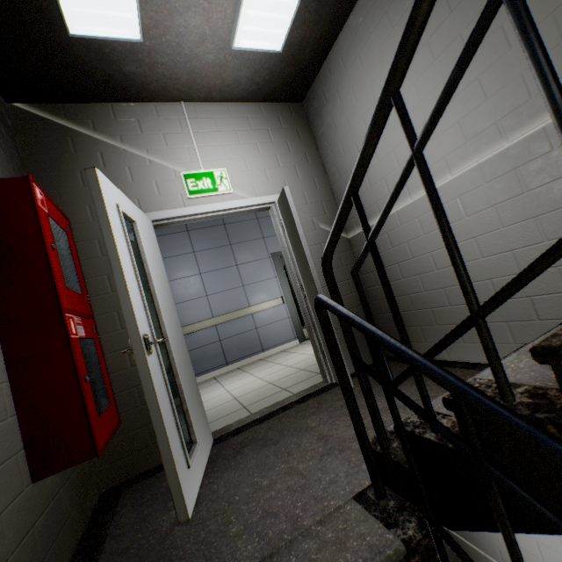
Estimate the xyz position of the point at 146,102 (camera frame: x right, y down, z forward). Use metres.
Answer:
(-1.38, -1.83, 2.88)

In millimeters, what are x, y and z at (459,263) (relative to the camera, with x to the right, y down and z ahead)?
(499, -48, 785)

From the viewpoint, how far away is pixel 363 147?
3.19ft

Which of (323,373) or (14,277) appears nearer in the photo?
(14,277)

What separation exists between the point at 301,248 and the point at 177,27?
2098mm

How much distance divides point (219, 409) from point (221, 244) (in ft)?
12.4

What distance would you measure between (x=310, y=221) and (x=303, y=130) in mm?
1220

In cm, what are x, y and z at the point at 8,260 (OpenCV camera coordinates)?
(-145, -11, 150)

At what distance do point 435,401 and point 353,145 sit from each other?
2662 mm

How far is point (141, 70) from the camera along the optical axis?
254cm

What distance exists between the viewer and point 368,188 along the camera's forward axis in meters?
2.97

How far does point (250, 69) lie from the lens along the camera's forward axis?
2.89 metres

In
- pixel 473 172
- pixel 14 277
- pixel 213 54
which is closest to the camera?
pixel 14 277

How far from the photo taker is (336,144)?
324cm

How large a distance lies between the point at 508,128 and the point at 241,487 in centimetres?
277

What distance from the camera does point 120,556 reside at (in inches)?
55.7

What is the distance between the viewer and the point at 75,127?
261cm

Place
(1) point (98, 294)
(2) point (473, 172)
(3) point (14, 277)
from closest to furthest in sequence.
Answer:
(3) point (14, 277) < (2) point (473, 172) < (1) point (98, 294)

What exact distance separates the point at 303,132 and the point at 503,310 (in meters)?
2.89

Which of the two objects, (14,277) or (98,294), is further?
(98,294)

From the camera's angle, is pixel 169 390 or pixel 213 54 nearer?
pixel 169 390

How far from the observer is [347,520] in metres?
1.20

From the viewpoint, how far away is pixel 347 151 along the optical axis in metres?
3.12
